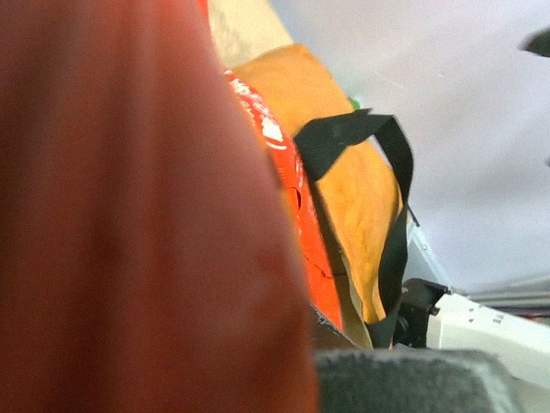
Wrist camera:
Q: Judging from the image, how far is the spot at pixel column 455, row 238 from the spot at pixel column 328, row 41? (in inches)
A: Around 17.7 in.
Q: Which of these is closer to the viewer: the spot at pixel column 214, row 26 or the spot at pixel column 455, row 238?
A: The spot at pixel column 214, row 26 is the nearer one.
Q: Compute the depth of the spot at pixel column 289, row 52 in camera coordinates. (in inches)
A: About 17.8 in.
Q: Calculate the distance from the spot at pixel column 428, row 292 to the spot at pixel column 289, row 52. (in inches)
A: 13.6 in
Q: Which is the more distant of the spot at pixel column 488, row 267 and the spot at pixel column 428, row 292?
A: The spot at pixel column 488, row 267 is more distant.
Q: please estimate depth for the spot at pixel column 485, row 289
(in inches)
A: It's roughly 29.7 in from the lens.
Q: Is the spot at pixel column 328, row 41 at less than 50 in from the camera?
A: yes
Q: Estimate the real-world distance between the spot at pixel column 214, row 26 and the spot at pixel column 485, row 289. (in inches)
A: About 28.5 in.
